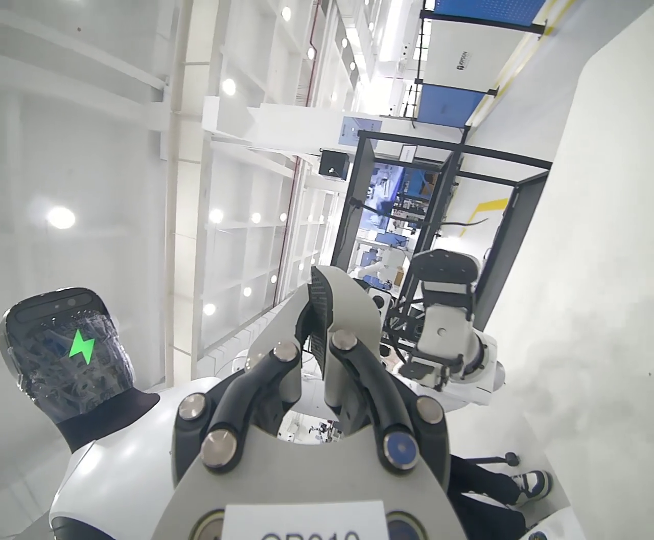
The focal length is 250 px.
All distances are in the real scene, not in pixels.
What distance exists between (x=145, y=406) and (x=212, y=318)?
3745mm

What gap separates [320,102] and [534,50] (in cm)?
320.5

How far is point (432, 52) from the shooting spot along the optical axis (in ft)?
7.124

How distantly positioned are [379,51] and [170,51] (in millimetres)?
3586

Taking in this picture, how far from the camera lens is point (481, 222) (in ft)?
7.358

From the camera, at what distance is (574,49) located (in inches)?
49.37

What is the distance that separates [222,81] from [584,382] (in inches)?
149.29

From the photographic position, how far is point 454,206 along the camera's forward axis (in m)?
3.285

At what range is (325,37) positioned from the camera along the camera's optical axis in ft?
12.795

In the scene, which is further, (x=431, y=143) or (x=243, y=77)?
(x=243, y=77)

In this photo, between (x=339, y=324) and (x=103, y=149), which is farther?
(x=103, y=149)

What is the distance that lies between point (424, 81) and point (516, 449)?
3.147 meters

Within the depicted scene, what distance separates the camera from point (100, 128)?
2.130 metres

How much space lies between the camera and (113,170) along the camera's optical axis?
2333 millimetres

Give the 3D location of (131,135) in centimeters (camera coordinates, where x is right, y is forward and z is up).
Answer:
(-196.8, 240.4, 128.1)

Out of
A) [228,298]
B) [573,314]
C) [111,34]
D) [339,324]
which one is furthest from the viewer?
[228,298]

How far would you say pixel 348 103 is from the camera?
15.664 ft

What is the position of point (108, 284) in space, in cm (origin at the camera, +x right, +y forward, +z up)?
(-231.0, 254.7, -23.9)

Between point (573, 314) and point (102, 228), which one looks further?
point (102, 228)

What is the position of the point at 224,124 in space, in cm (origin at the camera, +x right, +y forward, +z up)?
(-114.9, 277.6, 156.5)

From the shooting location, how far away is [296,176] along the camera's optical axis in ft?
15.401

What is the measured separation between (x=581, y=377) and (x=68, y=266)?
328.9 centimetres

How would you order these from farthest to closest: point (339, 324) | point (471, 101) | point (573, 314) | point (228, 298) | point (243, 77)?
point (228, 298) → point (243, 77) → point (471, 101) → point (573, 314) → point (339, 324)
